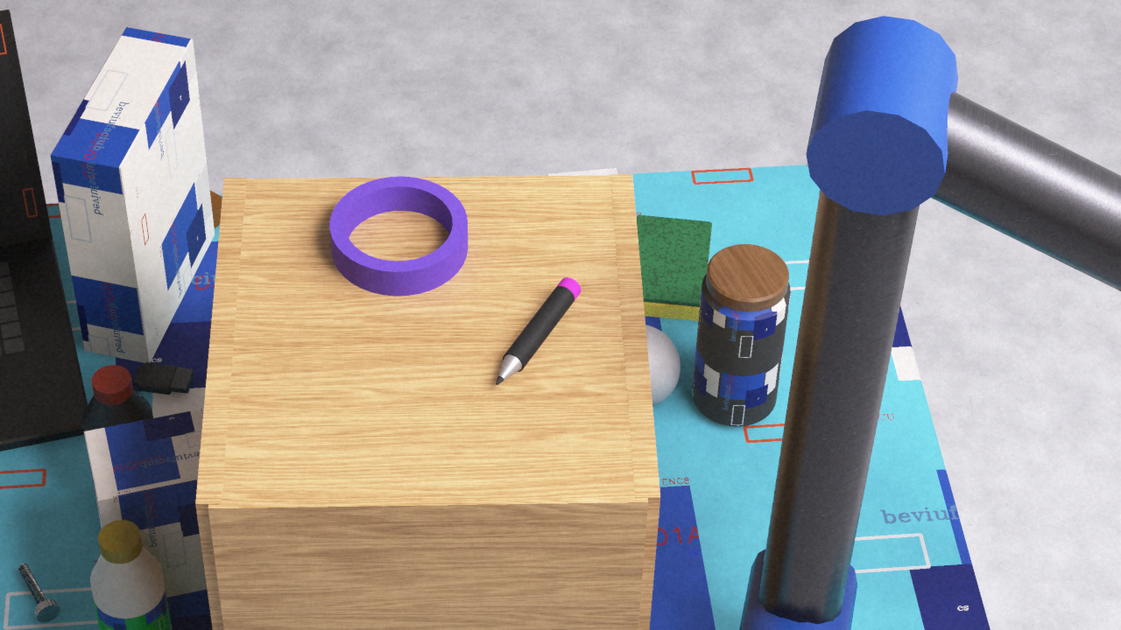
Prompt: Quick one: depth of the jar at pixel (741, 334)? Reply in plain English.
Response: Close to 6 ft.

Prompt: Please determine whether the bottle at pixel (128, 582) is closer to the camera than the sponge at pixel (673, 265).
Response: yep

Prompt: how far the bottle at pixel (128, 582) from the box at pixel (135, 193)
Reply in plain English.
Response: Around 1 ft.

Prompt: Camera-wise, pixel (727, 62) or the box at pixel (135, 193), which is closer? Reply in plain English.
Response: That's the box at pixel (135, 193).

Prompt: Relative to the camera, is pixel (647, 430) nearer than pixel (116, 353)?
Response: yep

